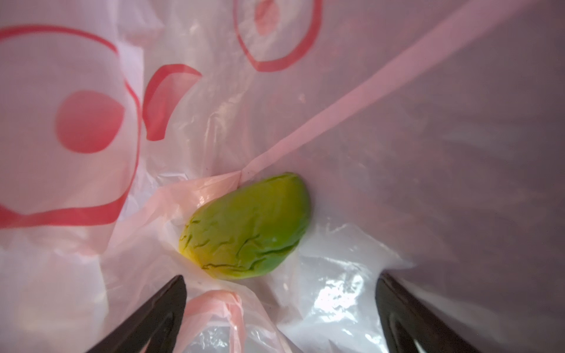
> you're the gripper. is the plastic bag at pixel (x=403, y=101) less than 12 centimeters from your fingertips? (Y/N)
Y
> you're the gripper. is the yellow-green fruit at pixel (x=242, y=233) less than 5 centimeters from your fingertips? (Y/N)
Y
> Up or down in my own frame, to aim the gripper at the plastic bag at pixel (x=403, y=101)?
up
